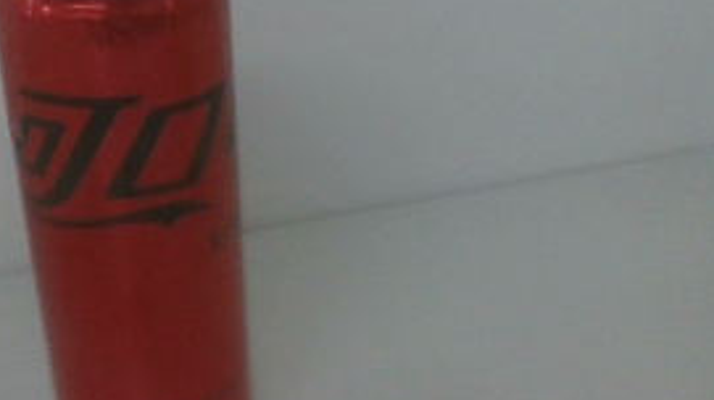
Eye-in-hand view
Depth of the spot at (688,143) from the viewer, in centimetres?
51.6 cm.
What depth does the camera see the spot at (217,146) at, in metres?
The camera is 0.277 m from the spot at (217,146).
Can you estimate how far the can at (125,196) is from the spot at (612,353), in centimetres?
The distance is about 18.1 cm.
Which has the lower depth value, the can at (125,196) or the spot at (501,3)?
The can at (125,196) is the nearer one.
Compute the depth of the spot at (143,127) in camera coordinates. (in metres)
Roughly 0.258 m.
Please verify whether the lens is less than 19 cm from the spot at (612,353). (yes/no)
No
